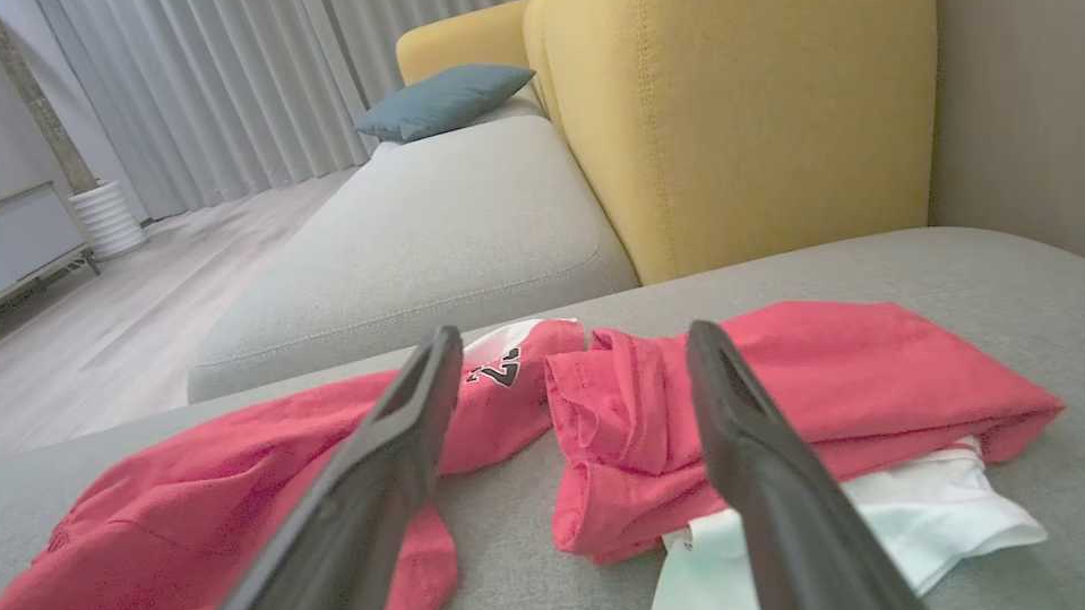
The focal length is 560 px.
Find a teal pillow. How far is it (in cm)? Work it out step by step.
Location: (432, 106)
Edge pixels: (371, 134), (523, 68)
Size in the image = sqrt((523 - 371)^2 + (134 - 68)^2) = 166 px
Physical size ≈ 52.2 cm
Distance from the camera = focal length * physical size / size in the image = 560 * 52.2 / 166 = 176.1 cm
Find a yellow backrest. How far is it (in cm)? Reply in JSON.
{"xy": [733, 29], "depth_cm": 48.2}
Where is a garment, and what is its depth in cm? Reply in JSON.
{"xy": [161, 533], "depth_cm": 22.3}
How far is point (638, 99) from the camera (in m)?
0.526
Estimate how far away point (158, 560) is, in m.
0.223
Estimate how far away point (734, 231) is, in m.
0.563
